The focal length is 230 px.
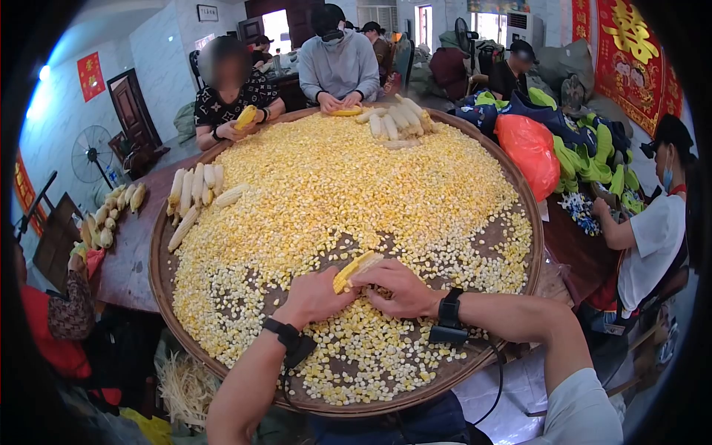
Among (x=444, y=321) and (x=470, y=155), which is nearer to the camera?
(x=444, y=321)

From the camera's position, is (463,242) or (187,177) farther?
(187,177)

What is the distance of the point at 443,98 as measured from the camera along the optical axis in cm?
243.8

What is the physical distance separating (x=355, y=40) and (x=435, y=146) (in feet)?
2.578

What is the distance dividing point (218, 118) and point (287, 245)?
0.910m

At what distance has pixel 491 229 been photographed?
0.511m

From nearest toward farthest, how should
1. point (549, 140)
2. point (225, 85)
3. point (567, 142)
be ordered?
point (549, 140), point (567, 142), point (225, 85)

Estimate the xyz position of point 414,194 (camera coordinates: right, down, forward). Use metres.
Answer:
(0.151, -0.061, 0.599)

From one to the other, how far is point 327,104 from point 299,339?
95.6cm

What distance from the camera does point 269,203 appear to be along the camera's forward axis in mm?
565

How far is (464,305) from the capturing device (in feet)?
1.079

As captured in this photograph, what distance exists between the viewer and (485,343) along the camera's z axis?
1.081 feet

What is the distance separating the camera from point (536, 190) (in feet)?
1.722

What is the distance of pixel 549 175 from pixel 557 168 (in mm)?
53

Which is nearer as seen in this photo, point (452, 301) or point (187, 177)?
point (452, 301)

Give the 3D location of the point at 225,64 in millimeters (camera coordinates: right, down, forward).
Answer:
(-627, -725, 759)

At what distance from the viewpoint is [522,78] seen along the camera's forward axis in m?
1.038

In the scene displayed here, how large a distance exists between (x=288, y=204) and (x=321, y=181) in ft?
0.361

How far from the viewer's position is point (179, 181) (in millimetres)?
615

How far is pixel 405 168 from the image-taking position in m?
0.650

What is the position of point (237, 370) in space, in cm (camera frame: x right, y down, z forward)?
(-17.7, 22.4, 24.4)

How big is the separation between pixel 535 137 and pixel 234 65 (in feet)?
4.104

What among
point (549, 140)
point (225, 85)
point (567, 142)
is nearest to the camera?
point (549, 140)
